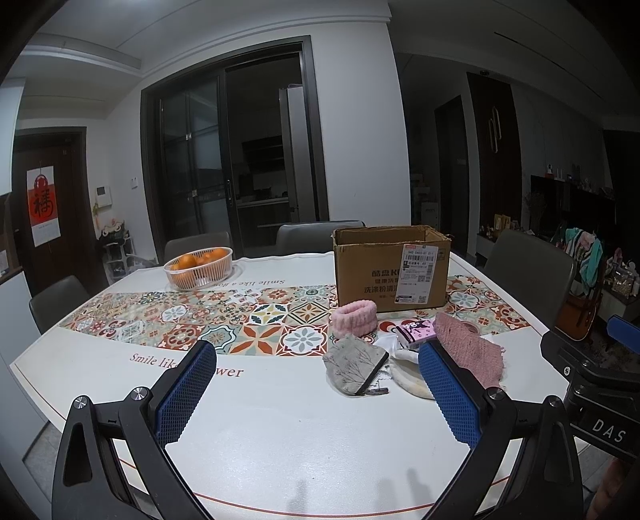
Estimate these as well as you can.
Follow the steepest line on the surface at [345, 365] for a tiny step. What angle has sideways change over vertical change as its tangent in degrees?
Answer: 61
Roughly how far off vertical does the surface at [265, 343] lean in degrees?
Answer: 90
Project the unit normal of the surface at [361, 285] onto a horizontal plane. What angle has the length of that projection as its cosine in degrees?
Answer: 2
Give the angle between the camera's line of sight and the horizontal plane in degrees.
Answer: 19
